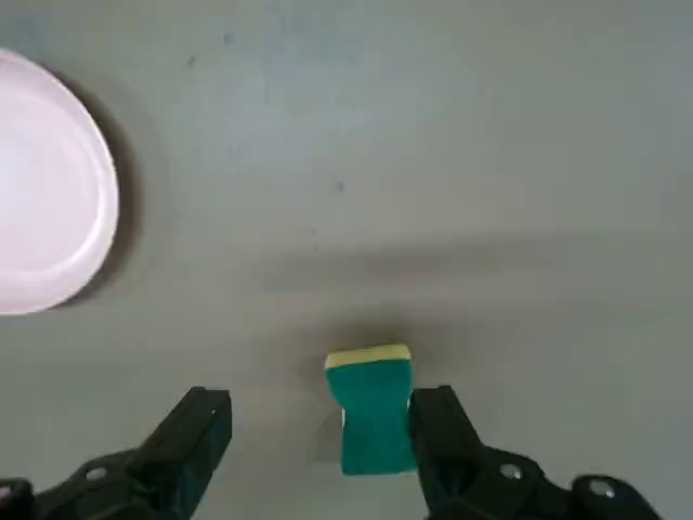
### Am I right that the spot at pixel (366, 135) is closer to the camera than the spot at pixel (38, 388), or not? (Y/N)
Y

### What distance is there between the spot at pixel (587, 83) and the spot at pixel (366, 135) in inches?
About 6.6 inches

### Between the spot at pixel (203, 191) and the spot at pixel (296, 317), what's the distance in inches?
About 5.0 inches

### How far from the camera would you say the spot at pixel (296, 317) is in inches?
About 13.7 inches

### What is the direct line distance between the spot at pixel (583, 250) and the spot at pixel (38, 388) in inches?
About 18.9 inches

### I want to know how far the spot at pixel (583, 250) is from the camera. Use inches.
About 13.0 inches

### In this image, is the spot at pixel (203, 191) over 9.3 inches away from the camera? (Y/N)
Y

